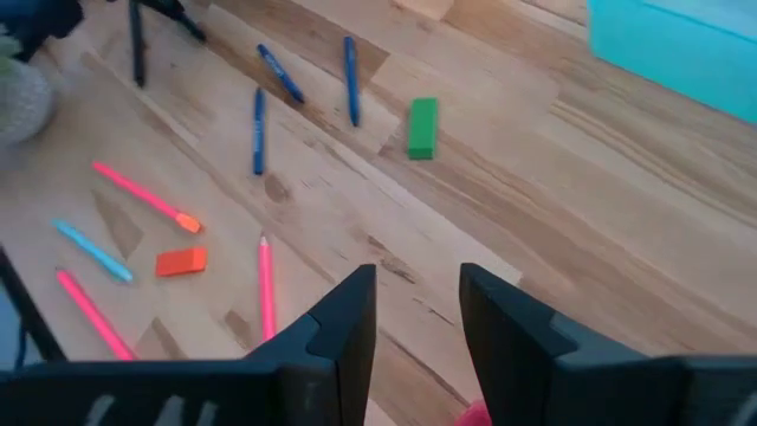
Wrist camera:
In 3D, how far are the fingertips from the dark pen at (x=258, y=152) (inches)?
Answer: Close to 10.9 inches.
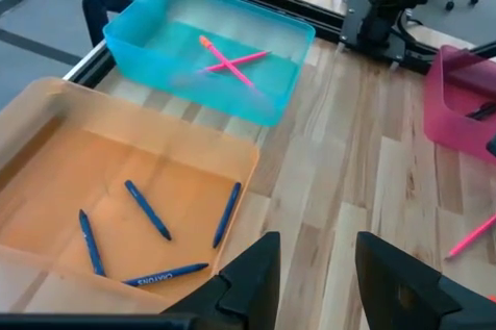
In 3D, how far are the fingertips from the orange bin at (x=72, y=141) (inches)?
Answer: Close to 16.1 inches.
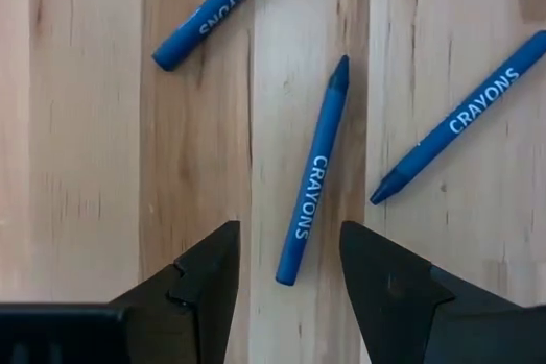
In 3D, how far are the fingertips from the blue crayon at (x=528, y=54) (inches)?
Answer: Close to 4.2 inches.
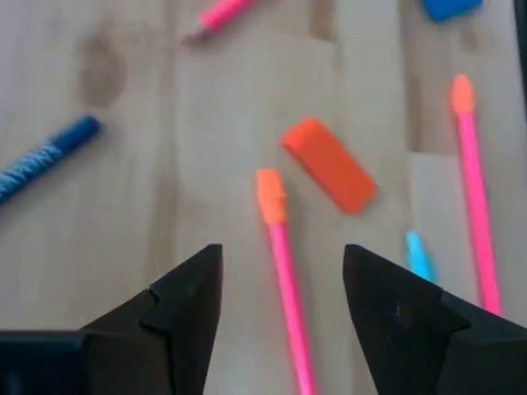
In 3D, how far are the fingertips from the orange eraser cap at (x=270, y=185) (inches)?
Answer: Close to 2.3 inches.
